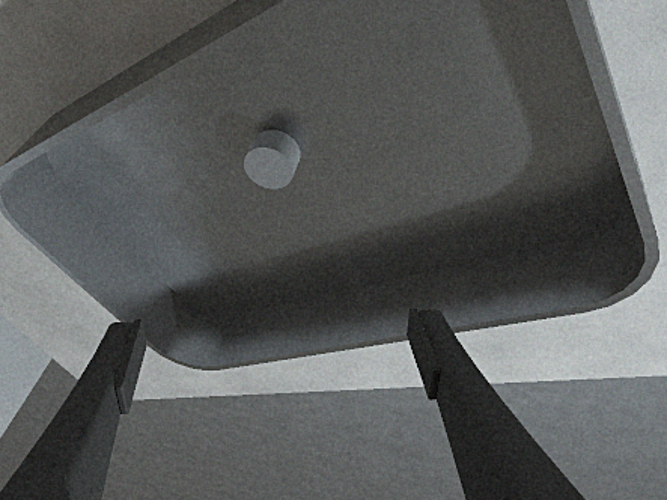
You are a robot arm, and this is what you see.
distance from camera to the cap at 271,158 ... 28 cm
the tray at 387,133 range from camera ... 28 cm
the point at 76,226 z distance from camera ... 35 cm
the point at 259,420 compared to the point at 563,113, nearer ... the point at 563,113
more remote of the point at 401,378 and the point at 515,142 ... the point at 401,378
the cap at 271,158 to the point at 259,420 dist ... 227 cm
